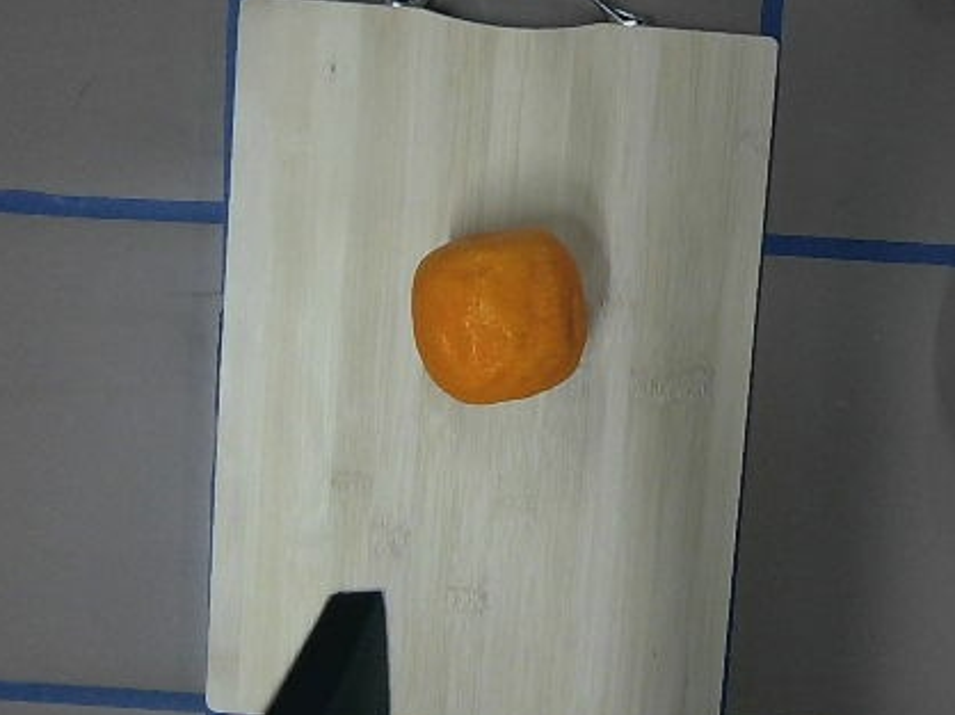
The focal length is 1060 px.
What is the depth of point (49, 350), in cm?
49.4
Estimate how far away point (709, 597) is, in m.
0.500
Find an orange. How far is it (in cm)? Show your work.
Pixel: (501, 318)
Endpoints: (488, 230), (512, 400)
Size in pixels = sqrt((512 - 488)^2 + (400 - 230)^2) = 172 px
True size ≈ 7.1 cm
Depth = focal length * true size / size in pixels = 1060 * 7.1 / 172 = 43.8 cm
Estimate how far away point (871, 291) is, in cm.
49.8
